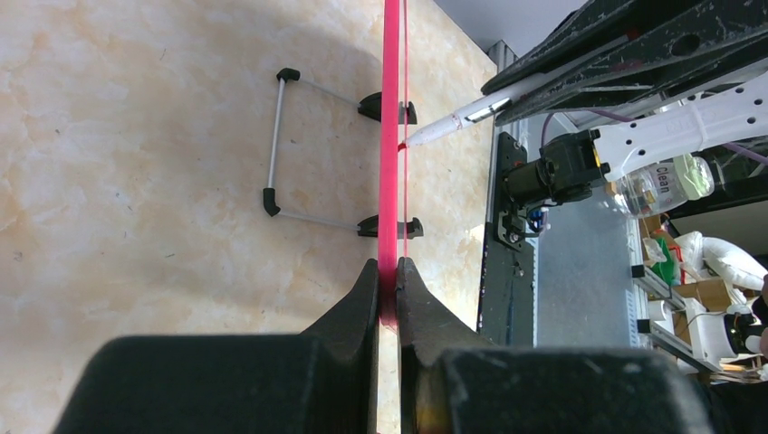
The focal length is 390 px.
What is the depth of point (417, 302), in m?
0.099
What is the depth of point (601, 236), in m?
0.829
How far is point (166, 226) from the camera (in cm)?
29.6
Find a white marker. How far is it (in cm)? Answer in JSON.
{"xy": [478, 110], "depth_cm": 19.0}
